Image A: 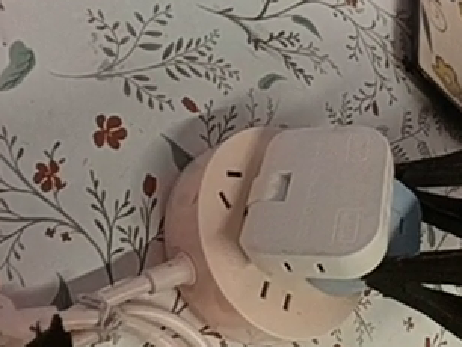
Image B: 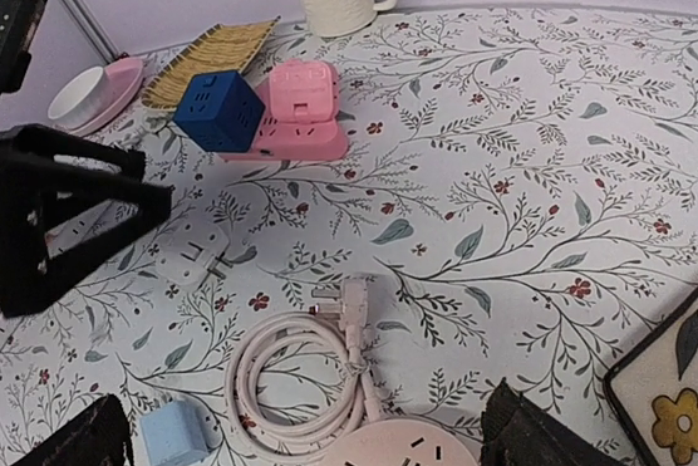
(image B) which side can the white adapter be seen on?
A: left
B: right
A: left
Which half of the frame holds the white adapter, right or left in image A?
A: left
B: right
B: right
